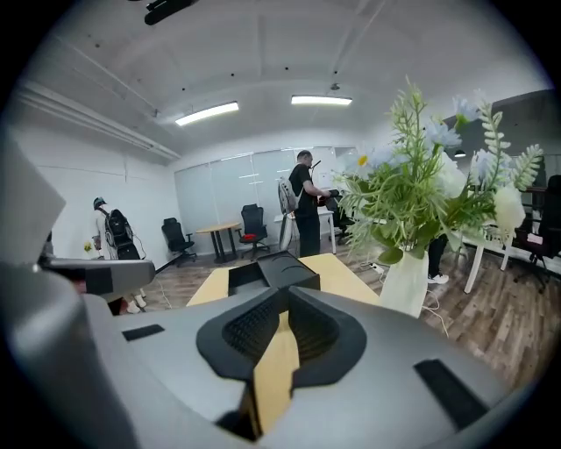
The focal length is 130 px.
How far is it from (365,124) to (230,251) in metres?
5.17

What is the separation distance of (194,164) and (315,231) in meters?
3.46

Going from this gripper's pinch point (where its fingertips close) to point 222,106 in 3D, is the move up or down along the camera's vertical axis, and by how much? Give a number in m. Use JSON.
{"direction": "up", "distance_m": 2.022}

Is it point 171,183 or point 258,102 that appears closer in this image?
point 258,102

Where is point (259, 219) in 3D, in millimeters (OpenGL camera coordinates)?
(-540, 82, -2840)

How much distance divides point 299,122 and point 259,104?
111.3 centimetres

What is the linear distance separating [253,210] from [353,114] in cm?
405.6

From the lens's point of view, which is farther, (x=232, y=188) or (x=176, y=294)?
(x=232, y=188)

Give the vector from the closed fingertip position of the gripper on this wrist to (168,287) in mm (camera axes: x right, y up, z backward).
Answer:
(-1933, -1013, -1568)

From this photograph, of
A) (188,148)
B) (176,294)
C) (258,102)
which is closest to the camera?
(176,294)

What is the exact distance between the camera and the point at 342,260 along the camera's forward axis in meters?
1.95

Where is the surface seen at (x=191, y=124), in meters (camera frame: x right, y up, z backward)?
(-2.354, 2.510, -2.474)

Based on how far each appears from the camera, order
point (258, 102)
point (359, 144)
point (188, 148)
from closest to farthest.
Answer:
point (258, 102) < point (188, 148) < point (359, 144)

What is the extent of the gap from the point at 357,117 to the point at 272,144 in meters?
2.81

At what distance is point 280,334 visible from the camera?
25.0 cm

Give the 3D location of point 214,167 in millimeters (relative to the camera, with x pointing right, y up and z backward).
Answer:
(-1780, 1425, -2979)

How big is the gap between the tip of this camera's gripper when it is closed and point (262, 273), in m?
0.35

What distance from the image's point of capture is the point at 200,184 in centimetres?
298.8

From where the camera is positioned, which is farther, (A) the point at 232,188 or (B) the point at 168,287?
(A) the point at 232,188

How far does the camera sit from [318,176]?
3273 mm

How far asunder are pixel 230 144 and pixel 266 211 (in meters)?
1.99

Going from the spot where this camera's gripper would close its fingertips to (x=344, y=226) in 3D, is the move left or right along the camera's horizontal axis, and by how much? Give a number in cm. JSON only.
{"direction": "right", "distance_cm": 118.6}

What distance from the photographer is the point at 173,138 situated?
2.67m

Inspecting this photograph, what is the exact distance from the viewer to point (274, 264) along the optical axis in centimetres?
46.2

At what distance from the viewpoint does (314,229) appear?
1.49m

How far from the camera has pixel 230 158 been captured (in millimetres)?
2991

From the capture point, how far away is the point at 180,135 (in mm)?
2624
